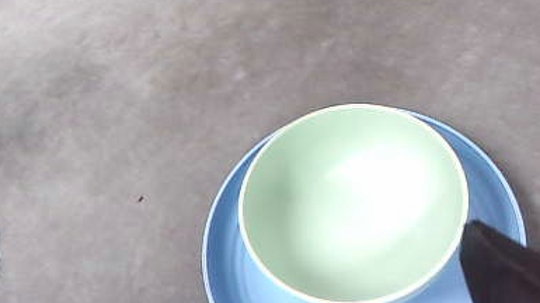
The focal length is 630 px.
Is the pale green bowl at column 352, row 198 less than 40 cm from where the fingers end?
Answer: Yep.
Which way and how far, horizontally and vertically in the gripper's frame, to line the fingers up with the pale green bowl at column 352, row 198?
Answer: 8.5 cm right, then 15.4 cm down.
